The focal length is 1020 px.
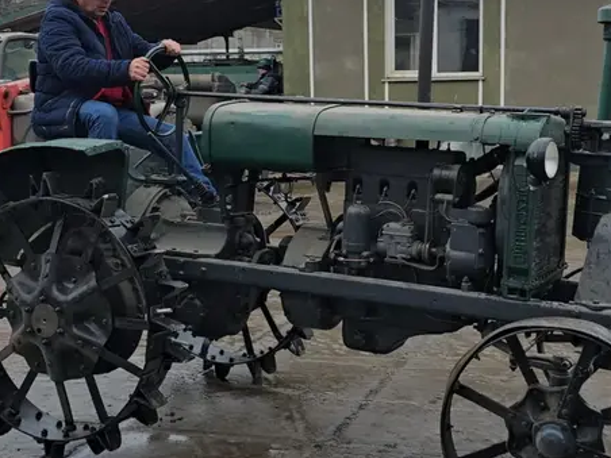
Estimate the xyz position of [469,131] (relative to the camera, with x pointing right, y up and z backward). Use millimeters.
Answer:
(570, 338, -3499)

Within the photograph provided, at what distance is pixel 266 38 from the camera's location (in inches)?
1189

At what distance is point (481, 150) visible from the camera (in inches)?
142

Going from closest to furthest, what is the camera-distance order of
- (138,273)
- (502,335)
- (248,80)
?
1. (502,335)
2. (138,273)
3. (248,80)

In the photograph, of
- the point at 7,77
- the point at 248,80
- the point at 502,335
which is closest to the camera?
the point at 502,335

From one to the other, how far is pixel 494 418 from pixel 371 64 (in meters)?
8.63

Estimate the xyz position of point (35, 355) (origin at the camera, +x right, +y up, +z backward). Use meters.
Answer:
(-1.04, -0.49, -3.99)

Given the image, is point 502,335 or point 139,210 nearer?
point 502,335

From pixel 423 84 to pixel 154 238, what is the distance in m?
1.29

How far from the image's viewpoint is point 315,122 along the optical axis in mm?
3785

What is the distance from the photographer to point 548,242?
364cm

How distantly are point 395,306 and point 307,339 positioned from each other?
5.88 feet

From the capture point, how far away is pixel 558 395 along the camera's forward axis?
3217 mm

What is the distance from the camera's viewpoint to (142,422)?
383cm

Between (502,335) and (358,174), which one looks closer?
(502,335)

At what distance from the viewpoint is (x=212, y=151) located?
4.06 meters

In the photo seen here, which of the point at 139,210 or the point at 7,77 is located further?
the point at 7,77

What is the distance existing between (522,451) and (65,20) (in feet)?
8.17

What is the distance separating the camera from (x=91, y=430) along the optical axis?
12.7ft

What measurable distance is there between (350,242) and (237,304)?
693 millimetres

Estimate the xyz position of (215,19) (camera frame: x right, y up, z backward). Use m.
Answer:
(-1.48, 3.45, -16.78)

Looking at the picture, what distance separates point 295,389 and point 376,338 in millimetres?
945

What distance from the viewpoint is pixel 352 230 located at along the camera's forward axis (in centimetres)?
385
